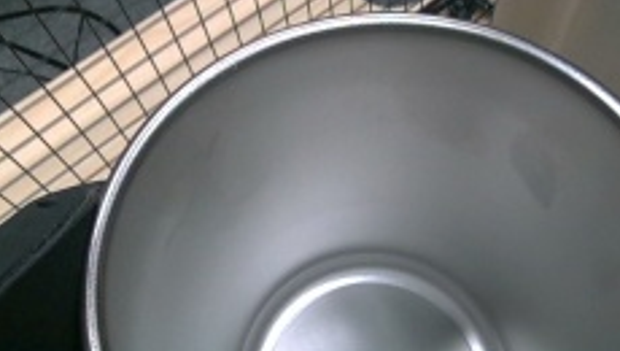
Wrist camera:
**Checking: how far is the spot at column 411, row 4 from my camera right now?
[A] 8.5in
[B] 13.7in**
B

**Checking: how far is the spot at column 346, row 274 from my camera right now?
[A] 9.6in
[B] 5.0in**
B

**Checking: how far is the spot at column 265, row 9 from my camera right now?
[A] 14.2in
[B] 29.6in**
A

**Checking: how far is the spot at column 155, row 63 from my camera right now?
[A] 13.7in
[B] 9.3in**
A

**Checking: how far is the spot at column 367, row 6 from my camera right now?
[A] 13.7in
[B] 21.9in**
A

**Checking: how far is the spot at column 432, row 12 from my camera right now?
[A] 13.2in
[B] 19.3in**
A

